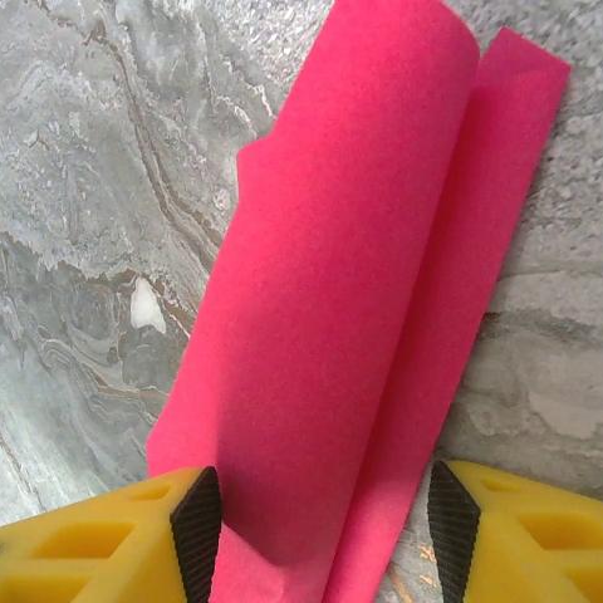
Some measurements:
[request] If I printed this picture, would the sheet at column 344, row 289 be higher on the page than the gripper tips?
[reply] yes
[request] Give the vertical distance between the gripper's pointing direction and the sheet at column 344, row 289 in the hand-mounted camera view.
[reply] up: 0.042 m
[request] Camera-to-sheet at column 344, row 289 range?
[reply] 0.075 m
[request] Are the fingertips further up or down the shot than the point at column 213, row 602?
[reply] up
